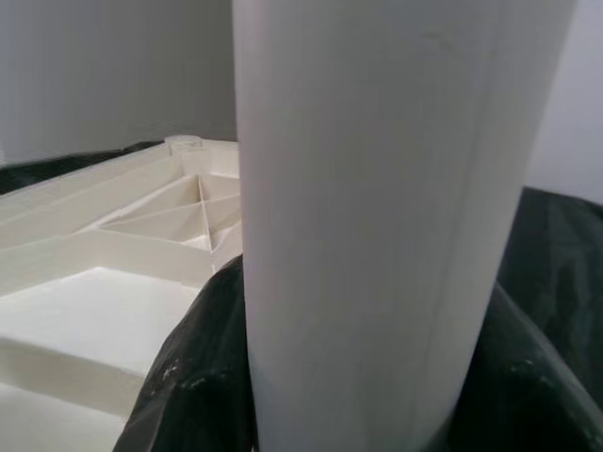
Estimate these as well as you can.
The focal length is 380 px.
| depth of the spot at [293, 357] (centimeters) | 5.5 |
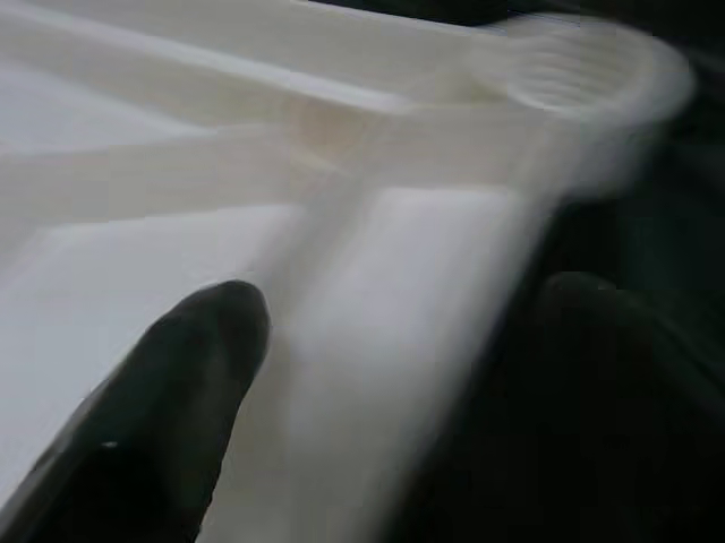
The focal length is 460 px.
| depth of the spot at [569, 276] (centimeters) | 9.5 |
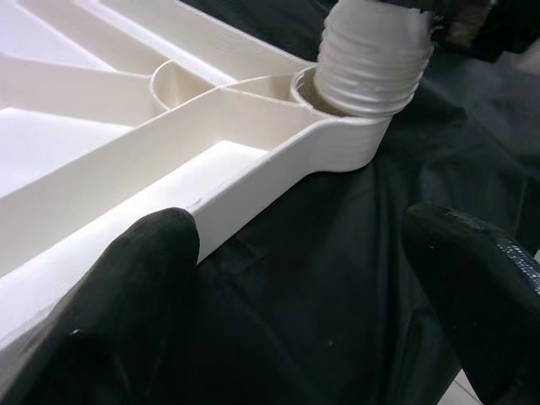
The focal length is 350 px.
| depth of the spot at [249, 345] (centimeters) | 14.8 |
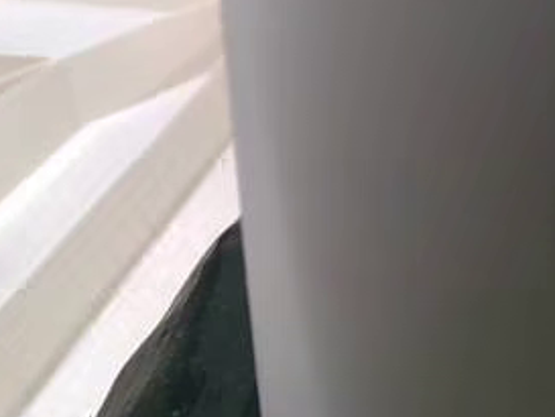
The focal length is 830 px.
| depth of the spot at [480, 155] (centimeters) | 4.8 |
